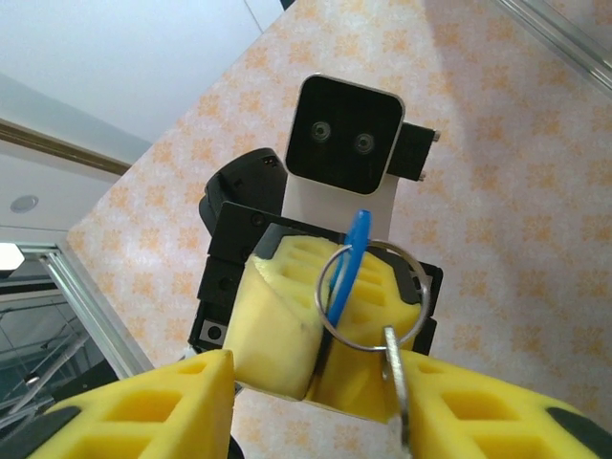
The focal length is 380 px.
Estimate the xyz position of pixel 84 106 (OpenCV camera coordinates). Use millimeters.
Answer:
(-992, -528, 1632)

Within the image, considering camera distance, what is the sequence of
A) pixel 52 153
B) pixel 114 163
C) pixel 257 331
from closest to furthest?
pixel 257 331 < pixel 52 153 < pixel 114 163

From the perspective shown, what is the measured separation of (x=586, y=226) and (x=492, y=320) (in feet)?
0.739

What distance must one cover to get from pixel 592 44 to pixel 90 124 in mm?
1901

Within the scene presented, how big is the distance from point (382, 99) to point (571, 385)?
69.8 cm

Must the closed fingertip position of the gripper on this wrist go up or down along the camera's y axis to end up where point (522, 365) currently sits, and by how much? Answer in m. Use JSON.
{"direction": "down", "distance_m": 0.203}

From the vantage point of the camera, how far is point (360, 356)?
0.083m

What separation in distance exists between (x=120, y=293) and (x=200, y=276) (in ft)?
0.627

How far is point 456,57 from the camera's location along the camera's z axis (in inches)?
27.47

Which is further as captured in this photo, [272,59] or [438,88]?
[272,59]

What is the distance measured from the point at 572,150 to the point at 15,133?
1.907 metres

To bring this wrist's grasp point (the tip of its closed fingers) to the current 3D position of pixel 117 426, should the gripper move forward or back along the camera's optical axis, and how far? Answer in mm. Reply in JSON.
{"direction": "back", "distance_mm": 33}

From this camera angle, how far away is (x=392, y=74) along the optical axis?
2.361 ft

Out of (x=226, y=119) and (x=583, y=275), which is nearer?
(x=583, y=275)

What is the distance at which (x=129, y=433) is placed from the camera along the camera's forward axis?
0.195ft

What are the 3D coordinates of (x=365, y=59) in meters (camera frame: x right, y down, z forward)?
(0.110, -0.328, 0.733)

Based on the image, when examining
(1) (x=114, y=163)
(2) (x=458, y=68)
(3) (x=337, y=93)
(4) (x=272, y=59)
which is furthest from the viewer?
(1) (x=114, y=163)

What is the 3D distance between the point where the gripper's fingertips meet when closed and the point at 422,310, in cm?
3.5

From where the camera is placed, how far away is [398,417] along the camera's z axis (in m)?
0.075

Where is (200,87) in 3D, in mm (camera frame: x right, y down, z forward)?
(-575, -729, 1953)

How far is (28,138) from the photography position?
5.250 feet

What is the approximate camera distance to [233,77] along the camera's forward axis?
78.9 cm

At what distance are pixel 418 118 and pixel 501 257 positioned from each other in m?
0.295

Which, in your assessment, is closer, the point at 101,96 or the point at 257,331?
the point at 257,331

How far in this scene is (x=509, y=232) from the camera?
2.148 feet

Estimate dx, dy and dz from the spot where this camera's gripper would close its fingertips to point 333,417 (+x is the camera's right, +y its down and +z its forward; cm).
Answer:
(4.3, 31.6, 59.0)

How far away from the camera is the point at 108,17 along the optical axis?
1.314 metres
